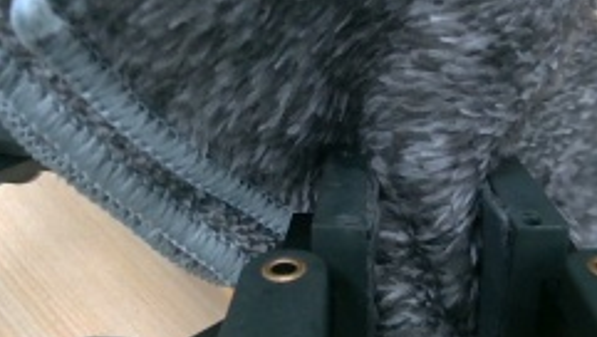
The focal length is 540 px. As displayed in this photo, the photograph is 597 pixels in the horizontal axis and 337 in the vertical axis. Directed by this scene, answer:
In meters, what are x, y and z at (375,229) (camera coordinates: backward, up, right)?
(-0.083, -0.009, 0.012)

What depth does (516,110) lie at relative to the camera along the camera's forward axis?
0.281 ft

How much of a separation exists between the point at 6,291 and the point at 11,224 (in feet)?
0.097

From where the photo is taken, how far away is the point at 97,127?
0.265 ft

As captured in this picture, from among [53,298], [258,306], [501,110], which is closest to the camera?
[258,306]

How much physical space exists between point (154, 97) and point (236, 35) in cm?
1.5

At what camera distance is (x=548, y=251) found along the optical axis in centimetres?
7.3

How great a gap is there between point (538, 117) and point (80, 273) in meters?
0.204

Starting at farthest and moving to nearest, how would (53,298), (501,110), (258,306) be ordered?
(53,298) → (501,110) → (258,306)

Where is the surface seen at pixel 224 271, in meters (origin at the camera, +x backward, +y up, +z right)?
(-0.091, -0.017, -0.012)

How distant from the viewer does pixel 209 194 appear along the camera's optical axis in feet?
0.294

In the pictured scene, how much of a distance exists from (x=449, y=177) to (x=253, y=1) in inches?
1.59

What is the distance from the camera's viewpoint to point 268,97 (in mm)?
86

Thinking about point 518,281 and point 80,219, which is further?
point 80,219

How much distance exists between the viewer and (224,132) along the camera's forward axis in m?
0.087

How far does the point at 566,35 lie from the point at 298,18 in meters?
0.044

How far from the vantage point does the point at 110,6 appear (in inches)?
2.92

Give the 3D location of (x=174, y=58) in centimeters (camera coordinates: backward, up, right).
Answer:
(-7.9, 1.6, -1.7)

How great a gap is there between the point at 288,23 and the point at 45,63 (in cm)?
3.3

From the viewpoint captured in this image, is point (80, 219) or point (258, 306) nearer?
point (258, 306)

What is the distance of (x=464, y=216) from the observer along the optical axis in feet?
0.282

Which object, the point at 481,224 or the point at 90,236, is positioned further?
the point at 90,236

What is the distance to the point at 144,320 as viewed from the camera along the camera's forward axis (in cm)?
23.3
